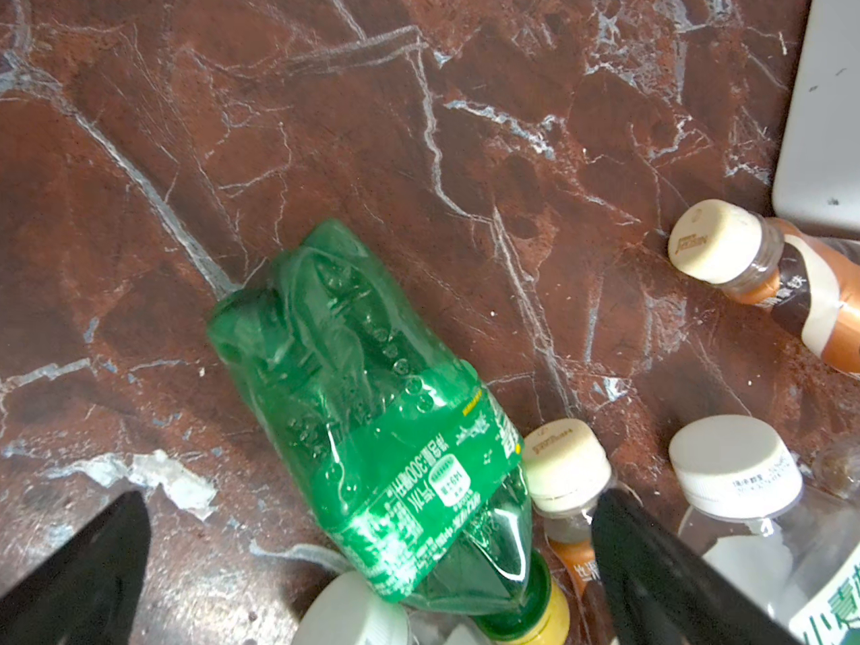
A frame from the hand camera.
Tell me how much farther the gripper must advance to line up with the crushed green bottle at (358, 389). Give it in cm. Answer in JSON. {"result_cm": 4.3}
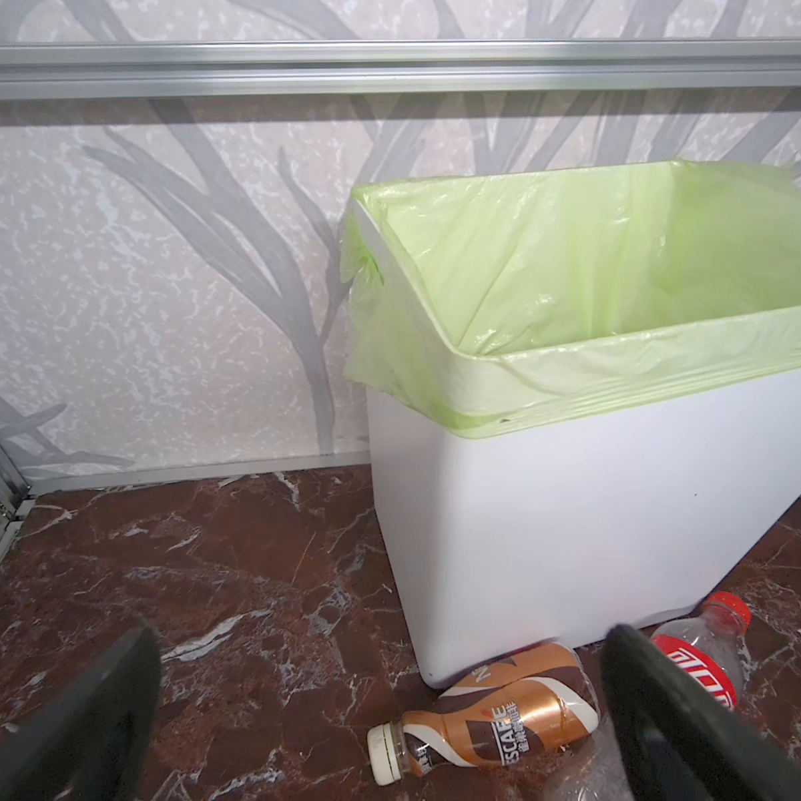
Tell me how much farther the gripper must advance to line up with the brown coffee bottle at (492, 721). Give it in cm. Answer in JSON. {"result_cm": 12.2}
